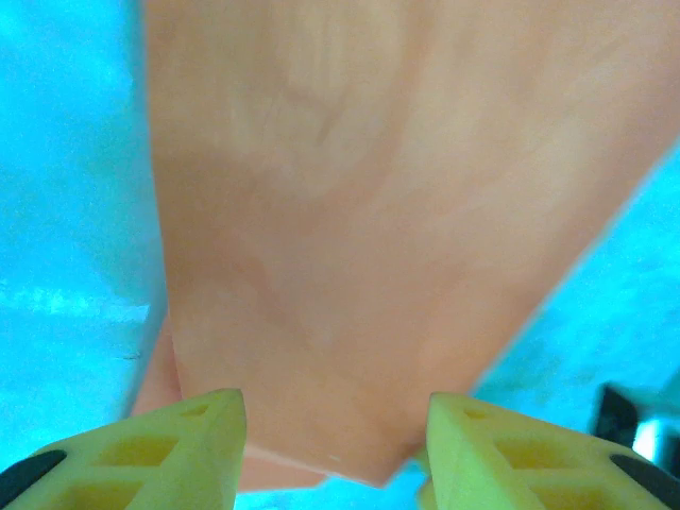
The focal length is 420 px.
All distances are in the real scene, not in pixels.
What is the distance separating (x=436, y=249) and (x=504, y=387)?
0.554 feet

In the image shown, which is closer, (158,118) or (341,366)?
(158,118)

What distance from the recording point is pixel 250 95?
125mm

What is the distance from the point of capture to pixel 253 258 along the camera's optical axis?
147mm

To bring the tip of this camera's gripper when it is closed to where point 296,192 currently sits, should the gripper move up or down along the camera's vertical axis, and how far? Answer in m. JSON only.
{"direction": "up", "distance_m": 0.057}

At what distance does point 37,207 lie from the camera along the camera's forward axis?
11.0 centimetres

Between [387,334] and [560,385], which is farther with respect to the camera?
[560,385]

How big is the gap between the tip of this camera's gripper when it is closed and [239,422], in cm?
2.1

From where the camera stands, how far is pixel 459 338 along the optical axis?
209 mm

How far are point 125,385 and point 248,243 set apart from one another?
0.066 metres

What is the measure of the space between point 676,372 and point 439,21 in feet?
1.988

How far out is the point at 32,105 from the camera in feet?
0.330

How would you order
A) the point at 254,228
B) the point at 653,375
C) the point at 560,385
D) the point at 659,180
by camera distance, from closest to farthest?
the point at 254,228 < the point at 659,180 < the point at 560,385 < the point at 653,375

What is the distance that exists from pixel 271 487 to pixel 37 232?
0.153m

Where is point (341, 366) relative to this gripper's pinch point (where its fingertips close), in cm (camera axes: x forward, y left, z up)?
(9.1, -0.3, -1.3)

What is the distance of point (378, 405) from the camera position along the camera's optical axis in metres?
0.204

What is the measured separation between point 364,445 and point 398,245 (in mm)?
107

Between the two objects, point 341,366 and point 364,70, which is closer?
point 364,70

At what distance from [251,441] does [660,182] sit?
30.9 cm

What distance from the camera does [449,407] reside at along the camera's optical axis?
0.080m

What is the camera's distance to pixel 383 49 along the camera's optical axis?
13.8cm

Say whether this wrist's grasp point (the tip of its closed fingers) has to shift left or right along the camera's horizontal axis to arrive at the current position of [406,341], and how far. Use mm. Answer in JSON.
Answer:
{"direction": "right", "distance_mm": 34}

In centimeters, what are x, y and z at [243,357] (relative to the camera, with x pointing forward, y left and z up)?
(16.2, 3.5, -3.8)

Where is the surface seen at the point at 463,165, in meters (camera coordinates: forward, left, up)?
(0.171, -0.054, 0.038)

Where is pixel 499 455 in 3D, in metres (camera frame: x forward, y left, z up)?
(0.064, -0.026, -0.031)

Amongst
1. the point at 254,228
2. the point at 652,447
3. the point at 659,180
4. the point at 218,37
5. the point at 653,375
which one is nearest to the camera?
the point at 218,37

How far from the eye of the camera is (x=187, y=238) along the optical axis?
0.438 feet
